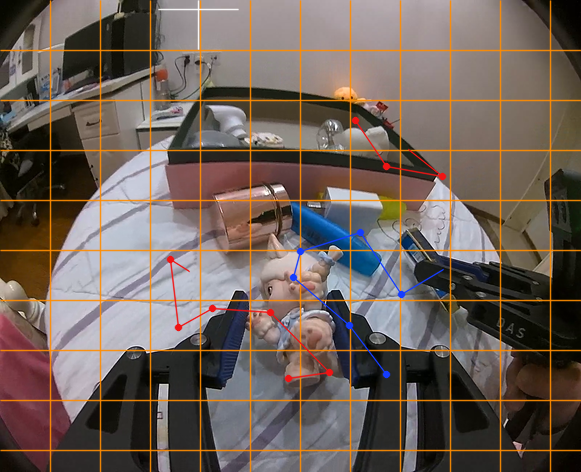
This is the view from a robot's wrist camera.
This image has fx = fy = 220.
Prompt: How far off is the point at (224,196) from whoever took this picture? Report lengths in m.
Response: Approximately 0.143 metres.

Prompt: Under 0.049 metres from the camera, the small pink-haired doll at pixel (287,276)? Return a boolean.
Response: False

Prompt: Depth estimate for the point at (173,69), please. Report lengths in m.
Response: Approximately 0.930 metres.

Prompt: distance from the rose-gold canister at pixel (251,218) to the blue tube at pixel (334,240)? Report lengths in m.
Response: Approximately 0.066 metres.

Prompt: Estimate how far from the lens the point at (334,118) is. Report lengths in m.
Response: Approximately 0.361 metres.

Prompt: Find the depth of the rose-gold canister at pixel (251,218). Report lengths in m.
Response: Approximately 0.145 metres.

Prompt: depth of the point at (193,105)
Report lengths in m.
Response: Approximately 0.218 metres.

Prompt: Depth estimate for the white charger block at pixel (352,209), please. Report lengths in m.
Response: Approximately 0.176 metres.

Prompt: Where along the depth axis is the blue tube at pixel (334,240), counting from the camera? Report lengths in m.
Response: Approximately 0.168 metres.

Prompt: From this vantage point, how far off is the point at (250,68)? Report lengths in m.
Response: Approximately 1.006 metres.

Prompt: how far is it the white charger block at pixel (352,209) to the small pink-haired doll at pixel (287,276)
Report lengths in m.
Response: Approximately 0.093 metres.

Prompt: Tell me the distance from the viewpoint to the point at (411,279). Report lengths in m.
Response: Approximately 0.175 metres.

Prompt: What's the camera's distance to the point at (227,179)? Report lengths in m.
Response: Approximately 0.172 metres.

